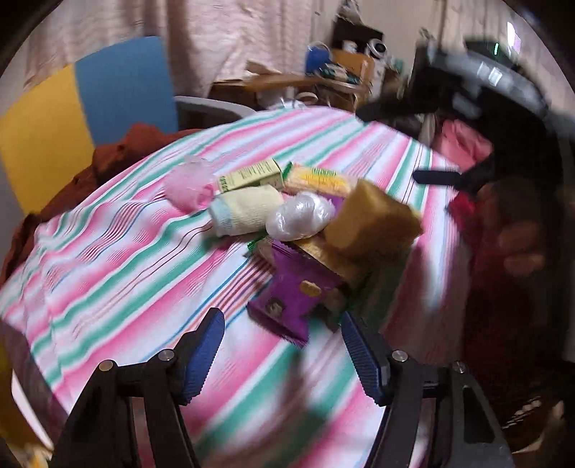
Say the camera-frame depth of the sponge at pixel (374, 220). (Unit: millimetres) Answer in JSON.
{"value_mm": 136}
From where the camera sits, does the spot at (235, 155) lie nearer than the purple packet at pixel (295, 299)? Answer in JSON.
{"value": false}
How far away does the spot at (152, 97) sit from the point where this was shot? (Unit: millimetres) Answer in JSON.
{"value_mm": 545}
